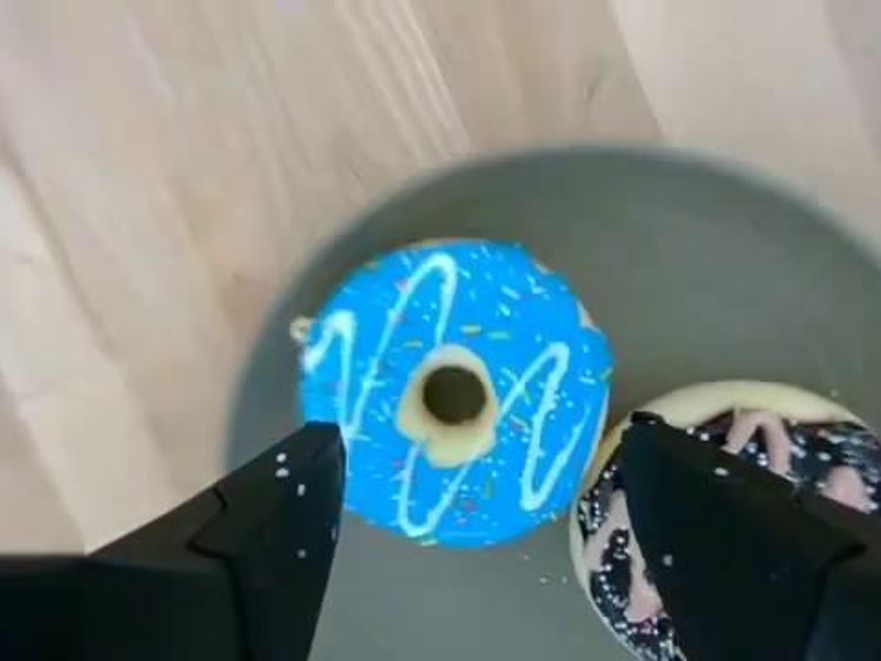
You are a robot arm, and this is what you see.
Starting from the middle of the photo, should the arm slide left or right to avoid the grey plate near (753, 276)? left
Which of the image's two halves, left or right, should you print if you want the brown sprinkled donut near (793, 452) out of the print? left
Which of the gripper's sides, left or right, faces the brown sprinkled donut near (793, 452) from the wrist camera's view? right
